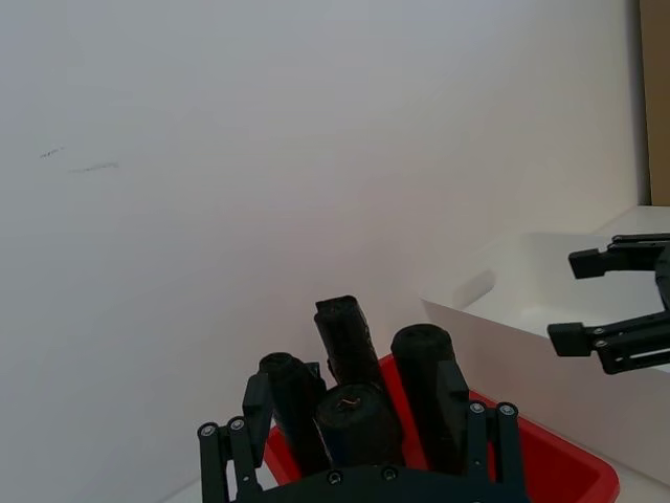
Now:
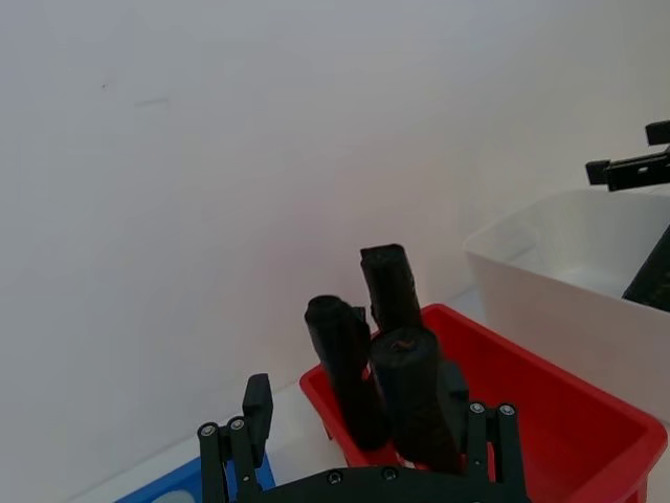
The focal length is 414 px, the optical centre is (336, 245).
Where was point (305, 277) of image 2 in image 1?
[264, 331]
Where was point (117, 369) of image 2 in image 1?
[62, 442]
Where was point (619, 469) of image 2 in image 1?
out of view
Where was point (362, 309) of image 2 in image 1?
[316, 364]
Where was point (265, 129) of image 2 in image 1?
[218, 187]
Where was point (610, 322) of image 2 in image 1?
[560, 364]
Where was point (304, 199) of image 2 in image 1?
[260, 254]
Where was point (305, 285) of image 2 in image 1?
[264, 340]
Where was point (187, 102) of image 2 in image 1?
[138, 163]
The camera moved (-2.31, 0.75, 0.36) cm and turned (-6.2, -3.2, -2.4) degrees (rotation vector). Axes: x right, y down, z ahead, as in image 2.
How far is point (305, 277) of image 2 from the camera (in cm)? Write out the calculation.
In image 1: (264, 331)
Lens distortion: small
Without the rotation = (264, 331) rotated by (6.2, 3.2, 2.4) degrees = (286, 282)
Shift in x = 286 - 305 = -19 px
Pixels from centre = 286 - 336 = -50 px
Depth = (focal length * move right - pixels from centre * move ahead) / shift = (414 * (-2.31) - (-50) * 0.36) / (-19) = (-956.34 - (-18)) / (-19) = -938.34 / (-19) = 49.4 cm
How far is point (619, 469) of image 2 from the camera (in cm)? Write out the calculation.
In image 1: out of view, so can't triangulate
Depth ≈ 24.9 cm
